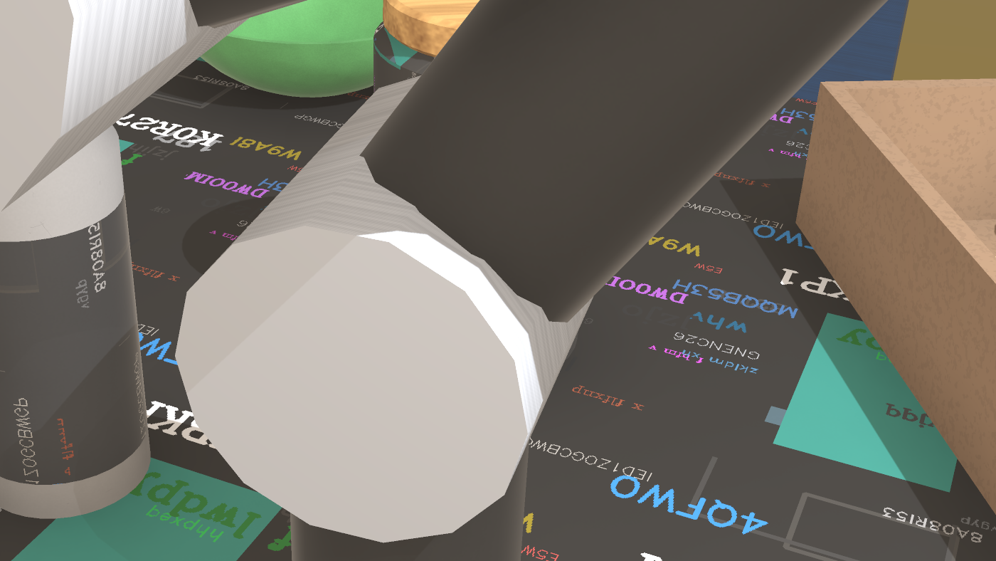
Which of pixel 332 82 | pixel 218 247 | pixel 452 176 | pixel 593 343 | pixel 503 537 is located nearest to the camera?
pixel 452 176

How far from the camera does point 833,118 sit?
64.8 cm

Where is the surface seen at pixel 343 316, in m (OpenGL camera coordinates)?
(-0.032, -0.007, -0.291)

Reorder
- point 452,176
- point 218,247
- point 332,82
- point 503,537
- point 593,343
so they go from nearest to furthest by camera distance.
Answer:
1. point 452,176
2. point 503,537
3. point 593,343
4. point 218,247
5. point 332,82

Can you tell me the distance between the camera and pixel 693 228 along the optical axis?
0.690 metres

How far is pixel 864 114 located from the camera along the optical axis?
0.631 m

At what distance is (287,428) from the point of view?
1.018 ft

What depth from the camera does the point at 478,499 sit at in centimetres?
30.5

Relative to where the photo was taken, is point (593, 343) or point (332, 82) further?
point (332, 82)

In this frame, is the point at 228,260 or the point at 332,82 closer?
the point at 228,260

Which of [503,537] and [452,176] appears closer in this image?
[452,176]

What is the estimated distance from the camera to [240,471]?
32.1 cm

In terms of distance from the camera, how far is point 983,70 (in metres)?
3.112

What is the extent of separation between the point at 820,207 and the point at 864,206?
0.050 meters

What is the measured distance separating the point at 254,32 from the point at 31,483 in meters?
0.436

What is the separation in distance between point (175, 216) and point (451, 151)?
16.44 inches

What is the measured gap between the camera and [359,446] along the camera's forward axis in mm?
307

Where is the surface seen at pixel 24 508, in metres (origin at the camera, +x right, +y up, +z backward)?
(-0.163, -0.078, -0.487)

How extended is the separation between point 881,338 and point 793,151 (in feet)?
0.624

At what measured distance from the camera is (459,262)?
28.5 centimetres

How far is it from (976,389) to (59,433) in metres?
0.328

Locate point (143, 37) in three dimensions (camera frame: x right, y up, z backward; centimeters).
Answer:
(-5.1, 3.5, -20.5)

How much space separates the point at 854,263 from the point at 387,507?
1.218ft
